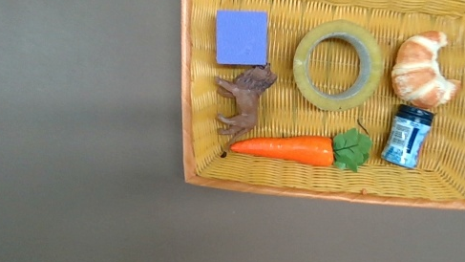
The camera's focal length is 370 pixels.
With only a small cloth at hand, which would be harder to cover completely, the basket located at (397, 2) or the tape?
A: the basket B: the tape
A
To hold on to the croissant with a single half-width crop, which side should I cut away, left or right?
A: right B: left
B
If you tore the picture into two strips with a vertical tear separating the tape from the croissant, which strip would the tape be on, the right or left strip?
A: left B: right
A
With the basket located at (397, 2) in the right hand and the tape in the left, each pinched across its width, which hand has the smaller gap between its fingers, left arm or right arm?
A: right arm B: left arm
B
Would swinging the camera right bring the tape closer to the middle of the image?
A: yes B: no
A
